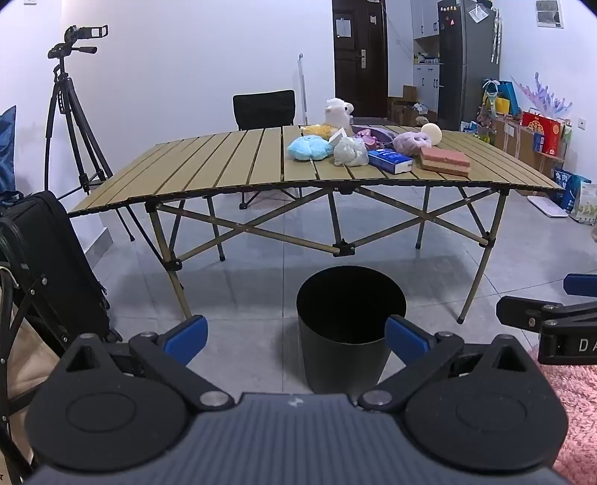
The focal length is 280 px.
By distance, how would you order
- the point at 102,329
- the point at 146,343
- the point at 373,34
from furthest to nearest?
the point at 373,34
the point at 102,329
the point at 146,343

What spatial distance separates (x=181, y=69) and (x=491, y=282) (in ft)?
7.68

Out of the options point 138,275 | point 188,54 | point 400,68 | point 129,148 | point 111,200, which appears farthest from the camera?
point 400,68

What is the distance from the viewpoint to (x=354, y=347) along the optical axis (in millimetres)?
445

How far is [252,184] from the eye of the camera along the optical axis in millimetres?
453

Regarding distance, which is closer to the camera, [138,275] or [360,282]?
[360,282]

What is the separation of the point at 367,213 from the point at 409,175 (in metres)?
0.92

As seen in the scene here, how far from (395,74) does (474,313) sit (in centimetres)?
419.6

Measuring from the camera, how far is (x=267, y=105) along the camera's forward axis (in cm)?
145.9

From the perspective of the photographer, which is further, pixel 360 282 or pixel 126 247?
pixel 126 247

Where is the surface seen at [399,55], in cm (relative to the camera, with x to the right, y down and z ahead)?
(161.4, -305.2, 338.7)

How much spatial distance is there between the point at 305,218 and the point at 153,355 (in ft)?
4.29

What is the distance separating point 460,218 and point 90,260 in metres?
1.93

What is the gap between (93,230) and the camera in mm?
1137

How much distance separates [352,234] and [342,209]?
241 millimetres

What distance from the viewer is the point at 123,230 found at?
1402mm

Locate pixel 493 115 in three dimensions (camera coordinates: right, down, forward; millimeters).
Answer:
(1906, -1301, 1967)

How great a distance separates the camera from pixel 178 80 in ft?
5.56

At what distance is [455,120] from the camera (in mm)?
2461

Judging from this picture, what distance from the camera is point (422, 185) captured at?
44.9 cm

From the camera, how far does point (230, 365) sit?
0.72m

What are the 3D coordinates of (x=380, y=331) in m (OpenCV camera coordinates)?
(0.201, 0.198, 0.637)

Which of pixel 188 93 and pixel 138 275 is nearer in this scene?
pixel 138 275
